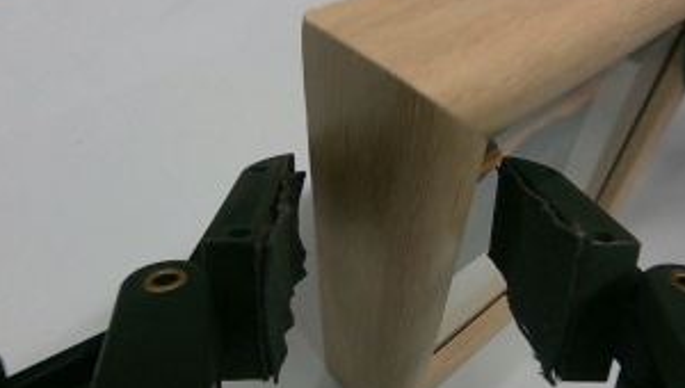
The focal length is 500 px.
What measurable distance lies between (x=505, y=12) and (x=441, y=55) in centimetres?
1.9

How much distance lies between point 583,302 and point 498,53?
3.7 centimetres

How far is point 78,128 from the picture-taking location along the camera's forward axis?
0.218 metres

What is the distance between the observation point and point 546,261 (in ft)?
0.242

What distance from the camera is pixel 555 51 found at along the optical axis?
0.246ft

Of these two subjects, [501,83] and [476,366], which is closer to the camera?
[501,83]

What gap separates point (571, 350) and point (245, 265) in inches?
1.87

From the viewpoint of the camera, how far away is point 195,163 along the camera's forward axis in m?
0.211

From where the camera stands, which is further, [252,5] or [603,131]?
[252,5]

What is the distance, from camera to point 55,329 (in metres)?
0.165

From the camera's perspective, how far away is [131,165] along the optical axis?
0.208 metres

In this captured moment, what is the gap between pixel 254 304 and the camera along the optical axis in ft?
0.242

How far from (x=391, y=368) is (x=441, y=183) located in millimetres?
58

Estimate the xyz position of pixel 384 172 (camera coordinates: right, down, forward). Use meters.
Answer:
(0.007, -0.003, 0.077)

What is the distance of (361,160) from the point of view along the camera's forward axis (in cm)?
8.0

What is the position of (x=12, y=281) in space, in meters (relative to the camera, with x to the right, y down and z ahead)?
(-0.114, 0.030, 0.174)

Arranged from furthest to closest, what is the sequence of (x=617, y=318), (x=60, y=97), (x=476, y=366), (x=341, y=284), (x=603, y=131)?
(x=60, y=97) → (x=476, y=366) → (x=603, y=131) → (x=341, y=284) → (x=617, y=318)

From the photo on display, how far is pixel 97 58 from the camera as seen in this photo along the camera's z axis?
9.73 inches

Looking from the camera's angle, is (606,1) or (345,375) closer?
(606,1)

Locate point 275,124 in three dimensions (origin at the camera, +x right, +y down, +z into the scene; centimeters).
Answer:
(-3.1, -3.2, 22.9)

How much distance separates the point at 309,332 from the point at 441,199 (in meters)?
0.109

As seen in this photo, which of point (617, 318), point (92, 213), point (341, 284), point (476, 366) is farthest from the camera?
point (92, 213)

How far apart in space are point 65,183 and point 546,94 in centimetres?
19.0
